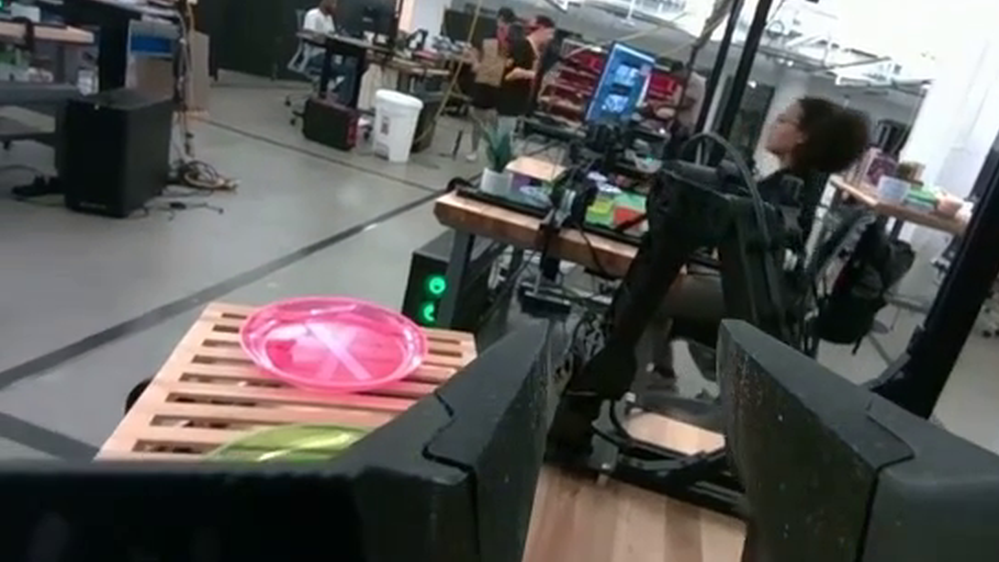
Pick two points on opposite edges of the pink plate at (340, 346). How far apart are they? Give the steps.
True size ~ 15.3 cm
Edge pixels: (243, 345), (426, 345)
Apparent size = 426 - 243 = 183 px
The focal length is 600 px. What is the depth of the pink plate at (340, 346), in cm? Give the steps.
Distance = focal length * true size / apparent size = 600 * 15.3 / 183 = 50.2 cm
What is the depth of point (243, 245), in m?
3.125
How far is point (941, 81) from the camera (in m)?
4.557
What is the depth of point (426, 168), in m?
5.607
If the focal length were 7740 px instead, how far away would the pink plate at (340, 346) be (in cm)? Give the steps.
Distance = focal length * true size / apparent size = 7740 * 15.3 / 183 = 647.1 cm
